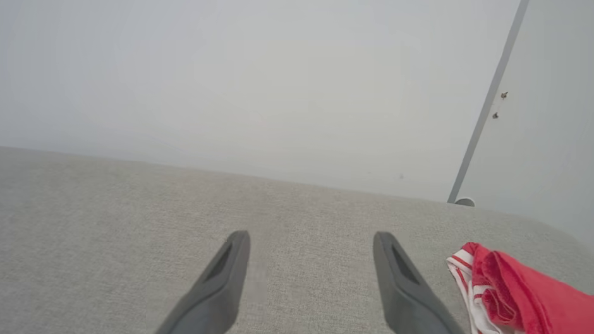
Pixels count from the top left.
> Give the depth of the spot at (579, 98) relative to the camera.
553 mm.
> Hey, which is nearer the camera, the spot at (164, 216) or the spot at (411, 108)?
The spot at (164, 216).
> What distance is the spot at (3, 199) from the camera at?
347 mm.
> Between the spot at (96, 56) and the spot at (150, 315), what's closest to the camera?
The spot at (150, 315).
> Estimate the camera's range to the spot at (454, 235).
347 mm.
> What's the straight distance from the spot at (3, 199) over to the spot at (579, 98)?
888 mm.
